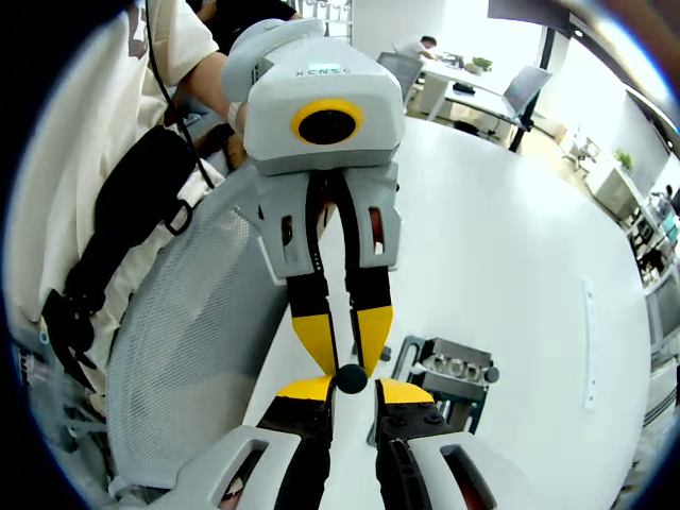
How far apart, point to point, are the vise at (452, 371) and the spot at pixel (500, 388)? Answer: They're about 4.8 inches apart.
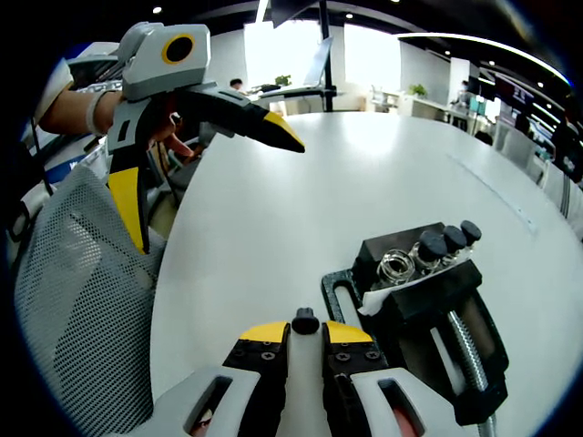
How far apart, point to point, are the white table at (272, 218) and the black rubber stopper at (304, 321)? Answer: They're about 4.9 inches apart.
